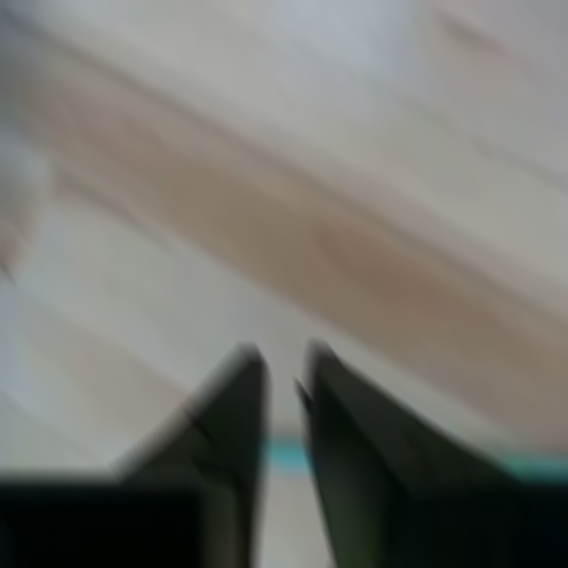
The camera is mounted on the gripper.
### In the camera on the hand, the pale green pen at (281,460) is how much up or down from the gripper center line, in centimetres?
Down by 5.4 centimeters

